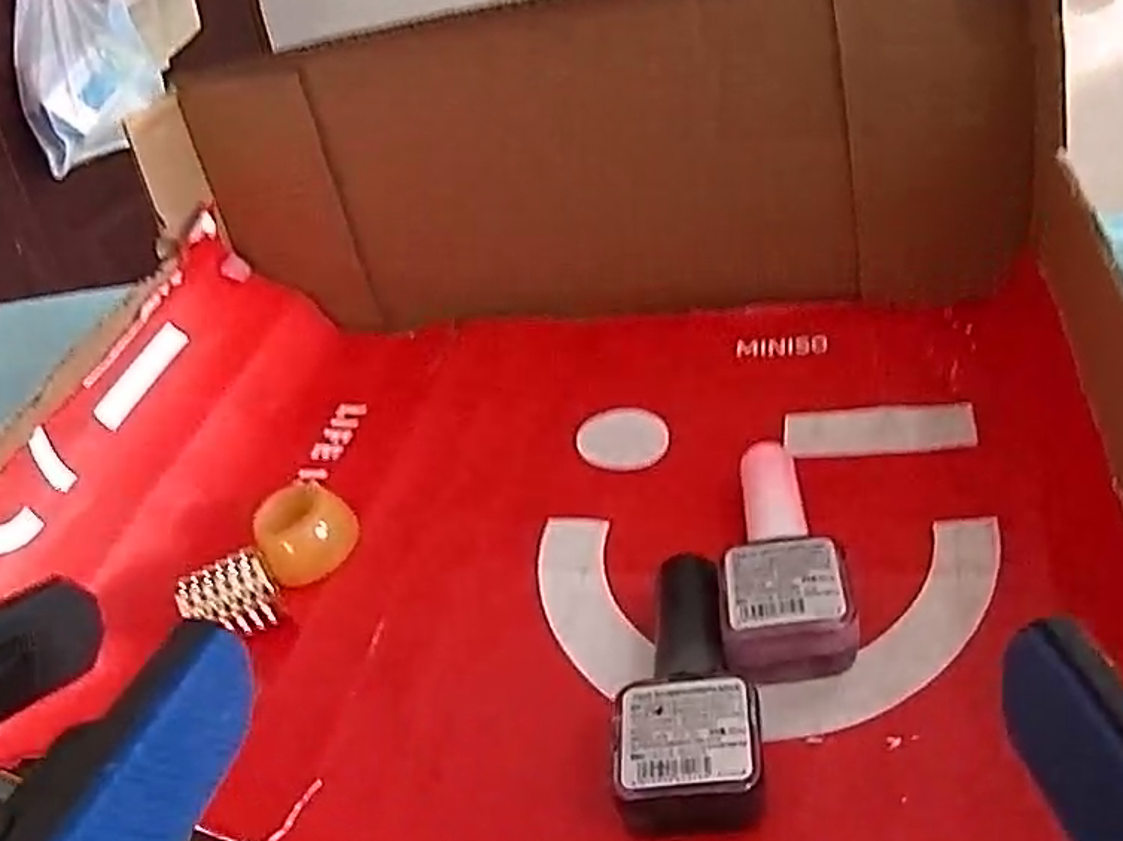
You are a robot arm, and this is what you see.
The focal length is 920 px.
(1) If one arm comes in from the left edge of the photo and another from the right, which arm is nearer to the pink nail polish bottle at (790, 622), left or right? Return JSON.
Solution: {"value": "right"}
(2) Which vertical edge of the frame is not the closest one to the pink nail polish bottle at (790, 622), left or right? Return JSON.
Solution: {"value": "left"}
